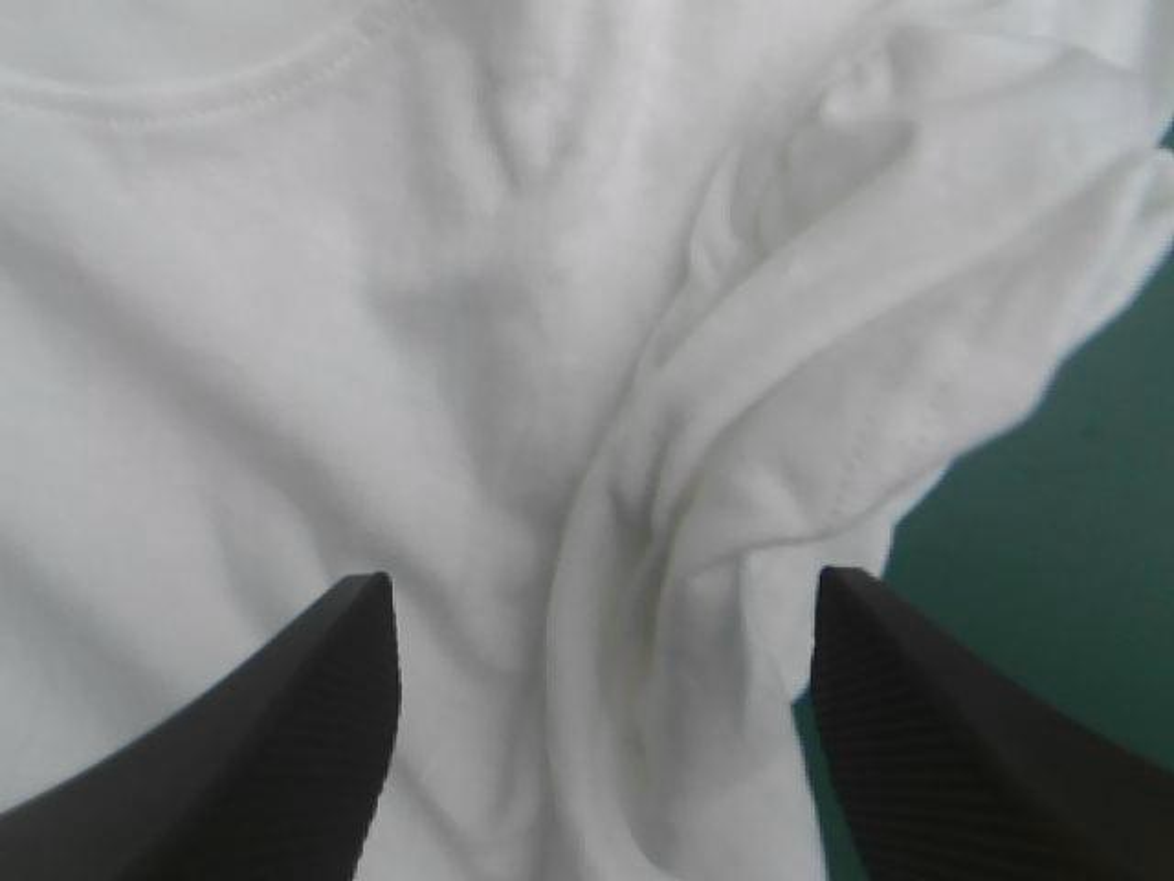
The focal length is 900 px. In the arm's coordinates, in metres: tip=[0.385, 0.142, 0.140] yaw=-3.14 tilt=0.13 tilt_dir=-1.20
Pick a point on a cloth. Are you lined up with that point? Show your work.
Cloth: pixel (589, 320)
Going straight down, the gripper lands at: (605, 494)
Error right in the picture: about -0.004 m
Error up in the picture: about 0.034 m
Picture right, in the arm's axes = (cos(yaw), sin(yaw)) = (cos(-3.14), sin(-3.14)) = (-1.000, -0.002)
Picture up, in the arm's axes = (-sin(yaw), cos(yaw)) = (0.002, -1.000)
Move = error right * picture right + error up * picture up = -0.004 * (-1.000, -0.002) + 0.034 * (0.002, -1.000) = (0.004, -0.034) m
Target = tip + move = (0.385, 0.142) + (0.004, -0.034) = (0.389, 0.108) m
Length of the move = sqrt(0.004^2 + (-0.034)^2) = 0.034 m
Lined up (within 0.02 m)? 0.034 >= 0.02, so no
